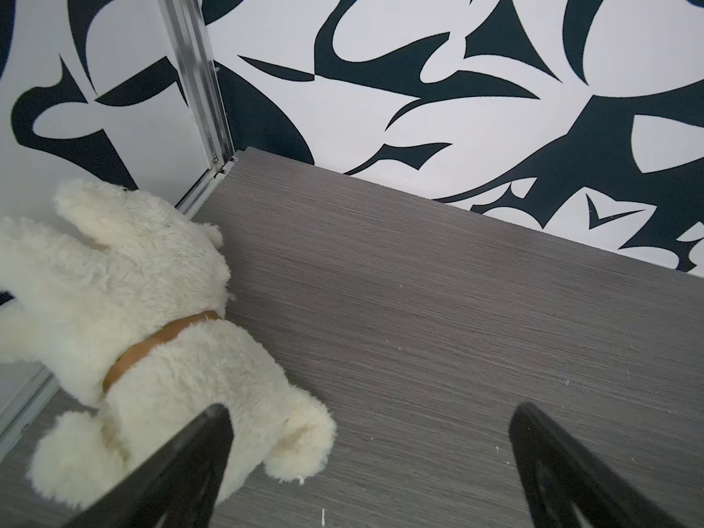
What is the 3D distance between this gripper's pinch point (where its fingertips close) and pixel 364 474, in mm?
196

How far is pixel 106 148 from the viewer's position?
0.327 m

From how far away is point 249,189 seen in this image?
0.421 m

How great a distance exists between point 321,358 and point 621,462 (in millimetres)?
302

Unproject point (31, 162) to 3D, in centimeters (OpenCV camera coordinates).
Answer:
(-27.7, -8.3, 26.6)

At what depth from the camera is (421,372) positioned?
0.305 metres

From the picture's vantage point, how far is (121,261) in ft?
0.717

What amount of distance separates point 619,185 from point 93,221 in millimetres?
590

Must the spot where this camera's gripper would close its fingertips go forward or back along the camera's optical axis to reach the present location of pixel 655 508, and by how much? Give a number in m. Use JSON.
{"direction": "back", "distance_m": 0.038}

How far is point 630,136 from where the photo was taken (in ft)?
1.127

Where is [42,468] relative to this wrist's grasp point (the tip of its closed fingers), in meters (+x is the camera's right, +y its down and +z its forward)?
(-0.157, 0.047, 0.059)

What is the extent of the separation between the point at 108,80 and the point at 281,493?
404mm

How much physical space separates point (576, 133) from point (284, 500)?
1.592 ft

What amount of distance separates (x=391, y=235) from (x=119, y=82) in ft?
1.135

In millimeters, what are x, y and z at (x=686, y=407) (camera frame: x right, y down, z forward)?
(368, 148, 311)

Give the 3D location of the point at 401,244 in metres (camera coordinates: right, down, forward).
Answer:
(0.069, -0.025, 0.398)

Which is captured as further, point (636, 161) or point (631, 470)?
point (636, 161)

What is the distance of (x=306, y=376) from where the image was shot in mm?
291

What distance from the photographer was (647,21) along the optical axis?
270 mm

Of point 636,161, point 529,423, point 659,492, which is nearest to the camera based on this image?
point 529,423

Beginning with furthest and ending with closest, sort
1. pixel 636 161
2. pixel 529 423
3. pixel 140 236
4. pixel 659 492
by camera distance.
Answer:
pixel 636 161, pixel 659 492, pixel 140 236, pixel 529 423

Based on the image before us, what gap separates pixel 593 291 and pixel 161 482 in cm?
48.8

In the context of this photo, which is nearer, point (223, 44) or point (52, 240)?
point (52, 240)

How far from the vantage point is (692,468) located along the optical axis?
10.97 inches

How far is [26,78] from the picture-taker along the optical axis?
0.809 ft

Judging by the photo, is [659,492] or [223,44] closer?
[659,492]

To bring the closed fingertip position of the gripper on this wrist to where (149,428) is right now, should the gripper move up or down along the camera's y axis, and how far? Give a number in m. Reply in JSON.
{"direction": "down", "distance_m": 0.037}
